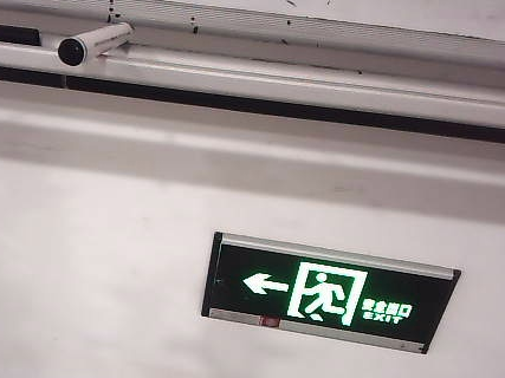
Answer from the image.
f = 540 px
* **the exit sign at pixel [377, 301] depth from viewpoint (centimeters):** 84.5
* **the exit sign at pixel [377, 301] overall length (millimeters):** 368
